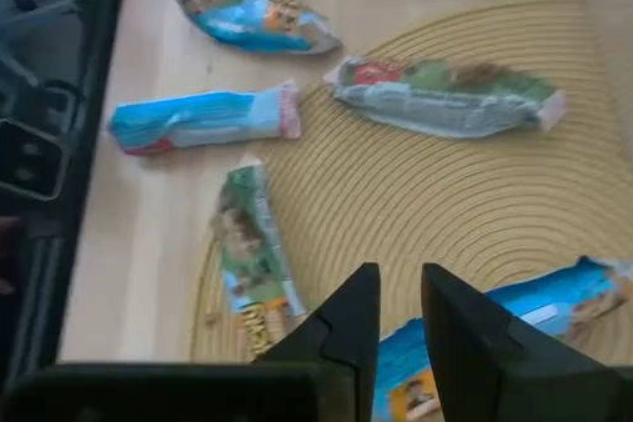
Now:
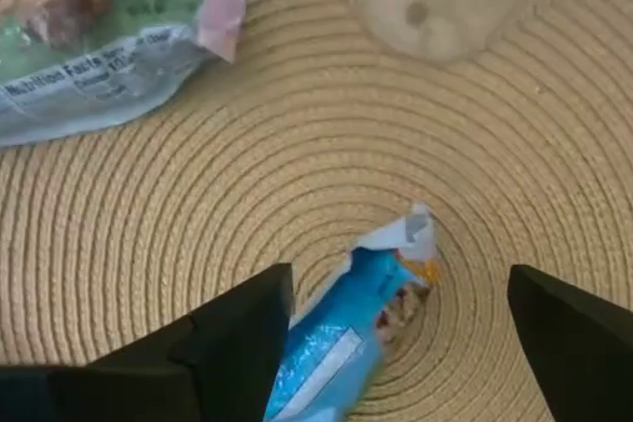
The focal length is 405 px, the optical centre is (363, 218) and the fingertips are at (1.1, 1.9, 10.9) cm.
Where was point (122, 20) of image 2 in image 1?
[496, 87]
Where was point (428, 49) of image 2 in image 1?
out of view
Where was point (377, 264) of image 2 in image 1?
[589, 273]
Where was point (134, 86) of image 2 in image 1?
[470, 121]
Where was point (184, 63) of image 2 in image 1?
[507, 122]
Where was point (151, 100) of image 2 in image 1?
[471, 133]
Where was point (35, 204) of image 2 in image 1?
[364, 156]
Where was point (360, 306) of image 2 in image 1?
[565, 294]
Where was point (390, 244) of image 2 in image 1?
[609, 263]
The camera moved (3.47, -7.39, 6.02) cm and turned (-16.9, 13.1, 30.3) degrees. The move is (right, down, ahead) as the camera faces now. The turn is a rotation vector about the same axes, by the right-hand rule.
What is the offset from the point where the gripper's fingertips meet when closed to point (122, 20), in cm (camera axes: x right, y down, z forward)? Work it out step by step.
Match in image 1: (496, 87)
Lens distortion: small
With the camera's turn undone = (496, 87) rotated by (16.9, -13.1, -30.3) degrees = (288, -87)
Disparity in x = 288 - 122 = 166 px
Pixels from centre = 288 - 363 = -75 px
Depth = (focal length × move right - pixels from centre × move ahead) / disparity = (405 × 3.47 - (-75) × 6.02) / 166 = (1405.35 - (-451.5)) / 166 = 1856.85 / 166 = 11.2 cm
Right of the camera = (x - centre x) × depth / focal length = (122 - 363) × 11.2 / 405 = -6.7 cm
Down from the camera = (y - centre y) × depth / focal length = (20 - 218) × 11.2 / 405 = -5.5 cm
From the fingertips = (right, down, depth) - fingertips = (-6.7, -5.5, 11.2) - (1.1, 1.9, 10.9) = (-7.8, -7.4, 0.3) cm
If I closed now, would that point be between the fingertips? no
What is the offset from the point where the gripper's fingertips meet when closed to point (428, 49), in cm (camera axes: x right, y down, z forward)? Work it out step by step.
Match in image 1: out of view, so can't triangulate
Depth ≈ 12.5 cm
Right of the camera = (x - centre x) × depth / focal length = (428 - 363) × 12.5 / 405 = 2.0 cm
Down from the camera = (y - centre y) × depth / focal length = (49 - 218) × 12.5 / 405 = -5.2 cm
From the fingertips = (right, down, depth) - fingertips = (2.0, -5.2, 12.5) - (1.1, 1.9, 10.9) = (0.9, -7.1, 1.6) cm
If I closed now, would that point be between the fingertips? no
